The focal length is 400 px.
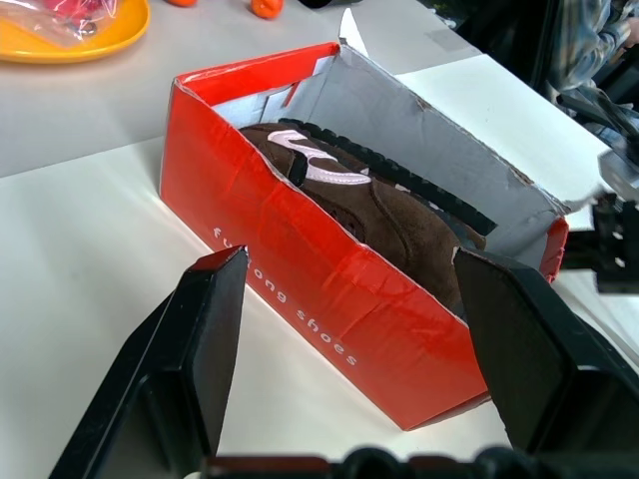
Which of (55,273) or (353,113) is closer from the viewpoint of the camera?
(55,273)

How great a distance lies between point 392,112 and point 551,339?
0.227 m

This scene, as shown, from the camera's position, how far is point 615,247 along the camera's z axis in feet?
0.774

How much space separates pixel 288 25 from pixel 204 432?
0.465 metres

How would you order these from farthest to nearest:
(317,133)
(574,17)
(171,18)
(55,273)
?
(574,17)
(171,18)
(317,133)
(55,273)

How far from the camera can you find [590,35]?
887 mm

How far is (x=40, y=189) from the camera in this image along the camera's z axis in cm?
20.0

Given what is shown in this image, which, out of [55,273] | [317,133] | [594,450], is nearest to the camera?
[594,450]

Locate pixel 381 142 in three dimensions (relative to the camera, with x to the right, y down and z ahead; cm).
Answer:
(4.4, -7.0, 27.7)

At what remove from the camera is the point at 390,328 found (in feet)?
0.561

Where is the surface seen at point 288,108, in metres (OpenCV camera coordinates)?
(-0.021, -0.091, 0.270)

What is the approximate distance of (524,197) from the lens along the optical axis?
0.806 ft

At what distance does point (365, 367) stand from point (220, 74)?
0.534ft

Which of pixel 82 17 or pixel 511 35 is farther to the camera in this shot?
pixel 511 35

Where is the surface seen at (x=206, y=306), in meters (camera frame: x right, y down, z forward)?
(-0.020, 0.012, 0.070)

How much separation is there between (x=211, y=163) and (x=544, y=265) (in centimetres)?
18.8

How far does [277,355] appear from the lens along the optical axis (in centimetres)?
19.9

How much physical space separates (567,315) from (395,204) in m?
0.157

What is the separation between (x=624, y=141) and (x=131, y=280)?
287mm

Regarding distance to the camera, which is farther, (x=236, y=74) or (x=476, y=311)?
(x=236, y=74)

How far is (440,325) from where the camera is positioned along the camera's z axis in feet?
0.505

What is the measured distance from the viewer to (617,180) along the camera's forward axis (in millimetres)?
233

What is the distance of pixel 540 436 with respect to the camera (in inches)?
2.68
